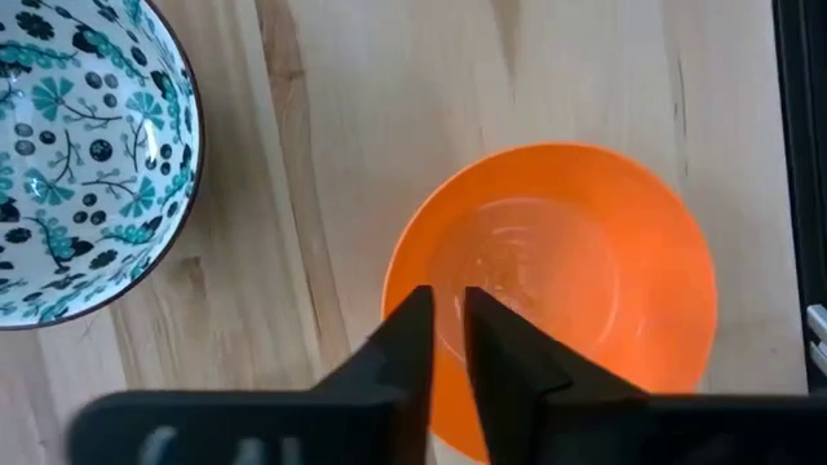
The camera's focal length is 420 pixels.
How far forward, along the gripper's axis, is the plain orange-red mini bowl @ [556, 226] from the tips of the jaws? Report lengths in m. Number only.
0.086

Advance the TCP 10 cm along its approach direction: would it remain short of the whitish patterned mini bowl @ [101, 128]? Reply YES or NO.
NO

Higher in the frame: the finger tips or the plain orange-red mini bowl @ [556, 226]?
the plain orange-red mini bowl @ [556, 226]

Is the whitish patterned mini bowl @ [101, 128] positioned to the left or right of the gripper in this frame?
left

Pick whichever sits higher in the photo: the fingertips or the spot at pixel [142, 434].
the fingertips

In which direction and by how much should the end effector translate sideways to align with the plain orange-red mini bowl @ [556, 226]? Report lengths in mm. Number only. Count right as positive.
+54

